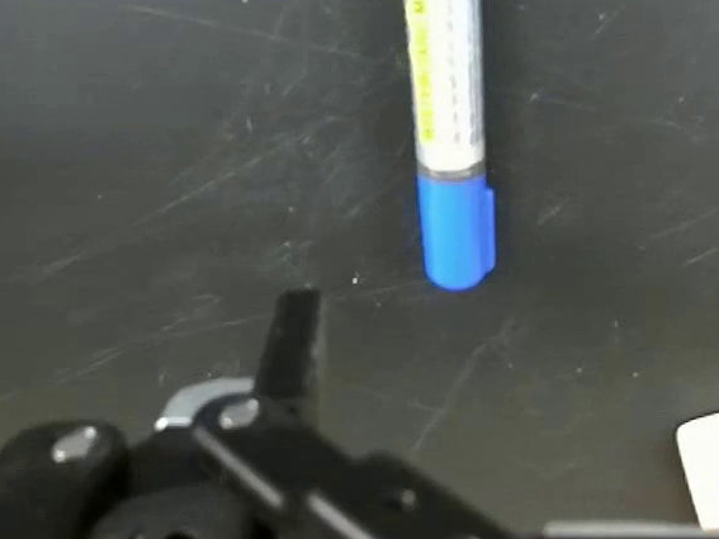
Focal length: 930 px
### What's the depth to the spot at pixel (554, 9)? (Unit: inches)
approx. 8.9 inches

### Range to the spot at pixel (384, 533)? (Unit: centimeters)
approx. 8.8 centimeters

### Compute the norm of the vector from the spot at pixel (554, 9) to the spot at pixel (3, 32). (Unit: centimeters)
approx. 14.0 centimeters

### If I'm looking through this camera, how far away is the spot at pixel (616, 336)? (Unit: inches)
approx. 11.2 inches

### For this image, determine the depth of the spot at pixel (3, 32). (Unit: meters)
approx. 0.240 meters

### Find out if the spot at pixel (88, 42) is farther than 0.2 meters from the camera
yes

